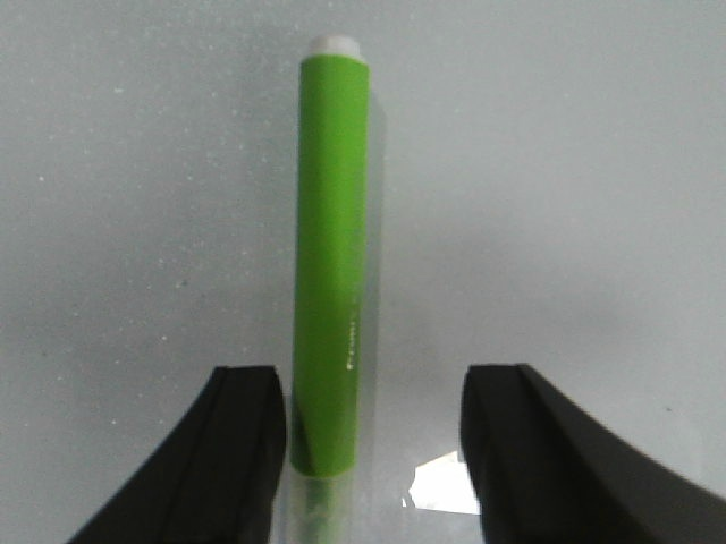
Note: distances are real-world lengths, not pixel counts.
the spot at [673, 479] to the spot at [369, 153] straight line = 9.1 centimetres
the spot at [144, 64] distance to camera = 13.4 centimetres
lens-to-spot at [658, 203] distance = 13.4 centimetres
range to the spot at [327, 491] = 13.4 centimetres
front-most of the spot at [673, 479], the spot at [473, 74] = The spot at [673, 479]
